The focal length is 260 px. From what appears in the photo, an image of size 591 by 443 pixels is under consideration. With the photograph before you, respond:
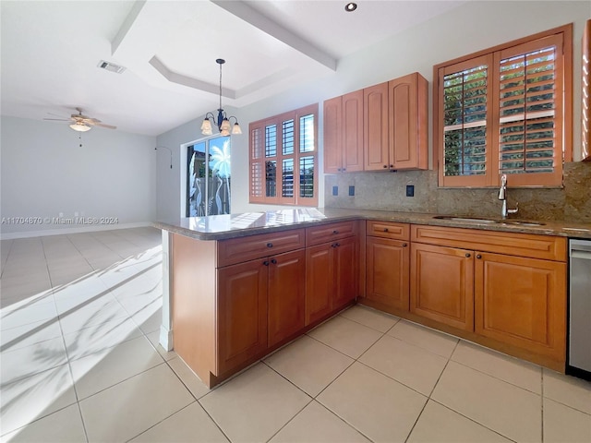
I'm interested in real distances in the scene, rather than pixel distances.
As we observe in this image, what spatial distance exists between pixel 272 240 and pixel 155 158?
26.2 feet

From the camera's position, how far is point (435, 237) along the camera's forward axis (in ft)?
6.85

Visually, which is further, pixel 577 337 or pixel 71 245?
pixel 71 245

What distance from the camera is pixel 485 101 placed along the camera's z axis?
224cm

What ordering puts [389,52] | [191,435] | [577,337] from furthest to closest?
[389,52], [577,337], [191,435]

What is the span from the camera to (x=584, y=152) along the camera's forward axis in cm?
181

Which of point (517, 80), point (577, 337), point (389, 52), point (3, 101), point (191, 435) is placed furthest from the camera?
point (3, 101)

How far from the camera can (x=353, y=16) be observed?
2541 mm

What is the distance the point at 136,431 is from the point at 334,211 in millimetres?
2297

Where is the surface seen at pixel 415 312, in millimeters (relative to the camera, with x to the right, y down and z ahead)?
(1022, 777, 2242)

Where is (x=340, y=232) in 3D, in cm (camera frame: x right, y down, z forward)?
(40, 9, 234)

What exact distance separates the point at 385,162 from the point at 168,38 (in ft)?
8.80

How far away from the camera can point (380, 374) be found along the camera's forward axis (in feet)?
5.40

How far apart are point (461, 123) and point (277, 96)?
9.02 ft

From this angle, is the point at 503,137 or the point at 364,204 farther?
the point at 364,204

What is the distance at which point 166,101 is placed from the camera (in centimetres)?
500

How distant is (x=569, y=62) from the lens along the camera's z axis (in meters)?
1.91

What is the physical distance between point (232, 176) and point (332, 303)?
3588 millimetres

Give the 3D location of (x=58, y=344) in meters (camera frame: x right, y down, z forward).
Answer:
(-1.77, 0.92, 1.96)

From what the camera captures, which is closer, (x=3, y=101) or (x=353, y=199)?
(x=353, y=199)

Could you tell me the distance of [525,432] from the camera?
123 centimetres

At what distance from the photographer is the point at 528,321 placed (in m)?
1.71

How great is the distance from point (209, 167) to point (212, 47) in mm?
3415
